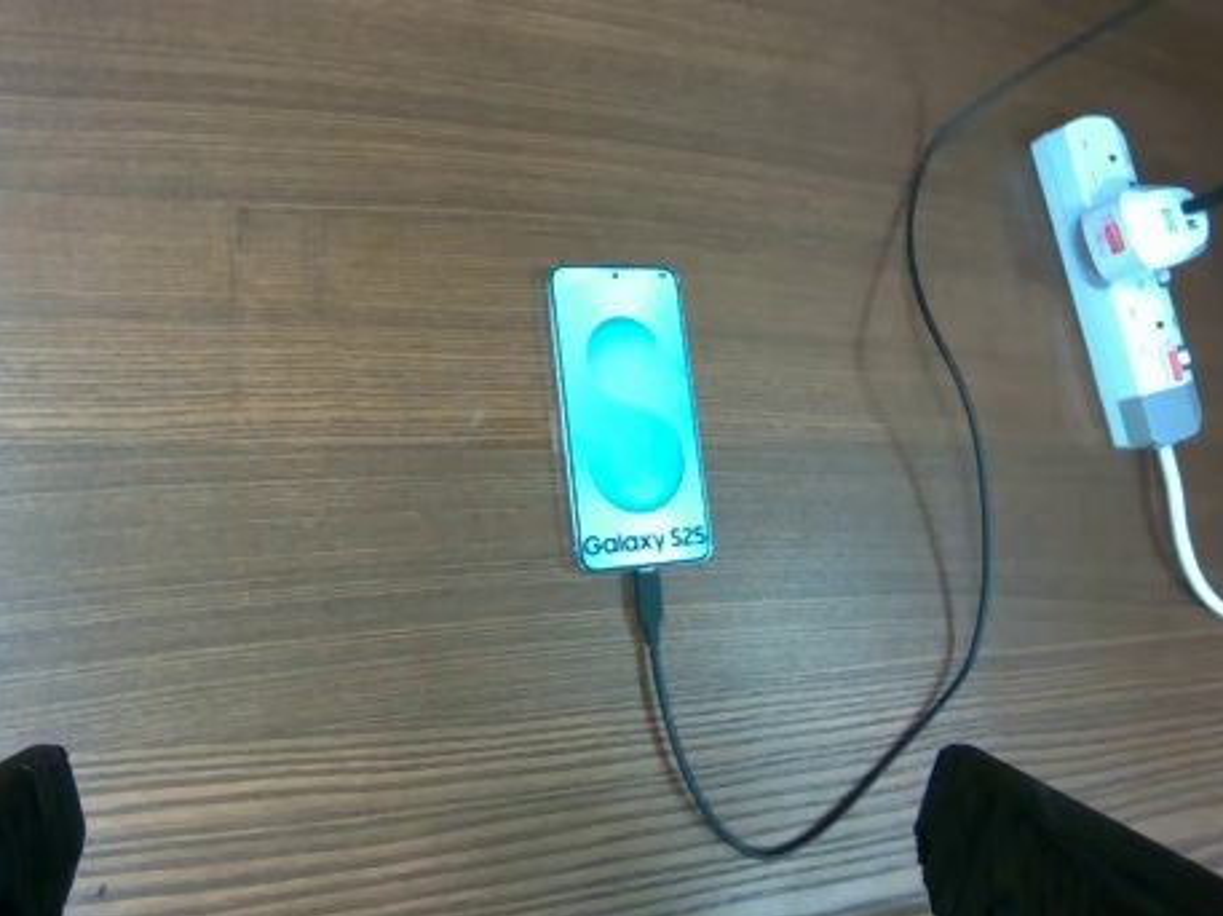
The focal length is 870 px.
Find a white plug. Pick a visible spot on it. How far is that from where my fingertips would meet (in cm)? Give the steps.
Where the fingertips would meet: pixel (498, 791), depth ≈ 9.5 cm
White plug: pixel (1144, 237), depth ≈ 48.9 cm
Forward = object depth − fingertip depth = 48.9 − 9.5 = 39.4 cm
Right of the fingertips ≈ 36.4 cm
Down from the fingertips ≈ -17.5 cm
Straight-line distance = √(forward² + right² + down²) = √(39.4² + 36.4² + (-17.5)²) = 56.4 cm
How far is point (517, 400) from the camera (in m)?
0.404
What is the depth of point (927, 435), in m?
0.487
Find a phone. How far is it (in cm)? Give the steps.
Location: (616, 306)
Edges: (613, 266), (645, 567)
Apparent size = √((645 − 613)² + (567 − 266)²) = 303 px
Physical size ≈ 14.5 cm
Distance from the camera = focal length × physical size ÷ apparent size = 870 × 14.5 ÷ 303 = 41.6 cm
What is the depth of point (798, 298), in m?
0.468
